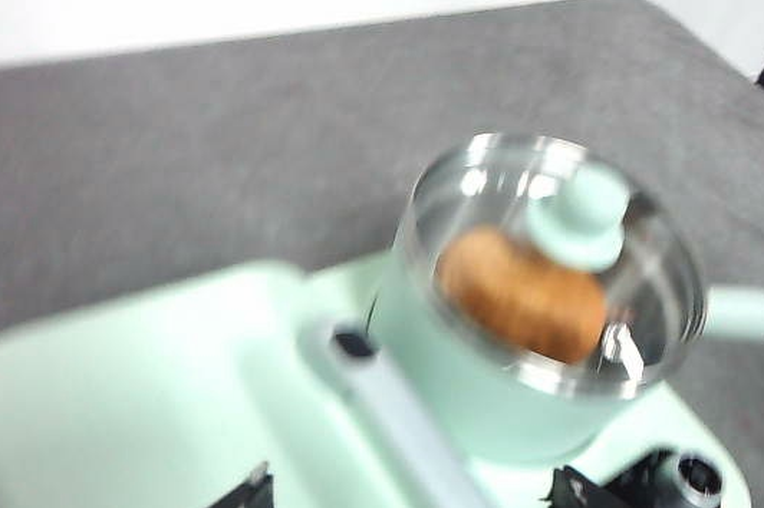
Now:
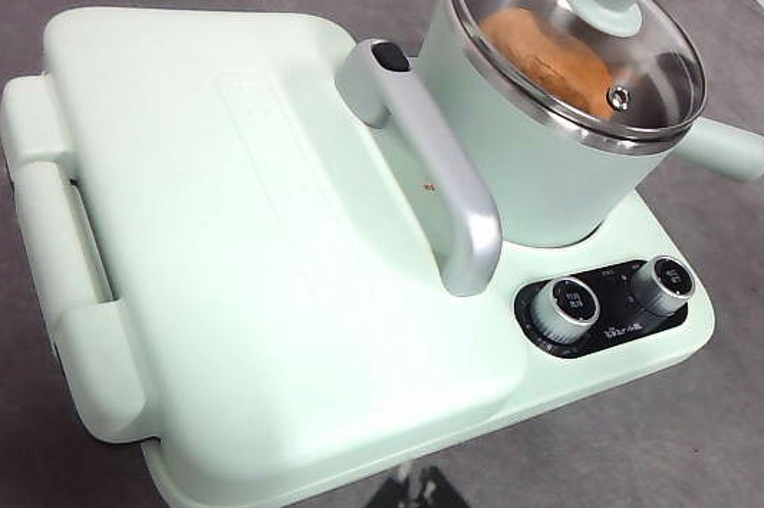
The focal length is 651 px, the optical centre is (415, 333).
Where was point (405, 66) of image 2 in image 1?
[371, 349]
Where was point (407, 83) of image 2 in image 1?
[378, 380]
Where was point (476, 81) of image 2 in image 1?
[452, 348]
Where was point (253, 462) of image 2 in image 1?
out of view
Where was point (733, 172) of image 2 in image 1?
[739, 334]
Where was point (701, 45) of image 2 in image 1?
[667, 120]
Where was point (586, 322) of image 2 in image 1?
out of view
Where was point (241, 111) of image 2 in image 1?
[198, 430]
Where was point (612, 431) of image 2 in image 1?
out of view
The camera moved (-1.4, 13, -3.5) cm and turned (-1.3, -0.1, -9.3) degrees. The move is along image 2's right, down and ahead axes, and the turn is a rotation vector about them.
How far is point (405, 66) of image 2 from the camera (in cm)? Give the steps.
Same point in image 1: (371, 349)
Lens distortion: small
With the camera's turn undone = (371, 349) rotated by (1.3, 0.1, 9.3) degrees = (371, 327)
Disparity in y = 327 - 66 = 261 px
Pixels from centre = 327 - 333 = -6 px
Depth = (focal length * move down - pixels from centre * move ahead) / disparity = (651 * 13 - (-6) * (-3.5)) / 261 = (8463 - 21) / 261 = 8442 / 261 = 32.3 cm
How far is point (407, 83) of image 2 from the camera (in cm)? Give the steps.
Same point in image 1: (378, 380)
Lens distortion: small
With the camera's turn undone = (378, 380) rotated by (1.3, 0.1, 9.3) degrees = (373, 359)
Disparity in y = 359 - 83 = 276 px
Pixels from centre = 359 - 333 = 26 px
Depth = (focal length * move down - pixels from centre * move ahead) / disparity = (651 * 13 - 26 * (-3.5)) / 276 = (8463 - (-91)) / 276 = 8554 / 276 = 31.0 cm
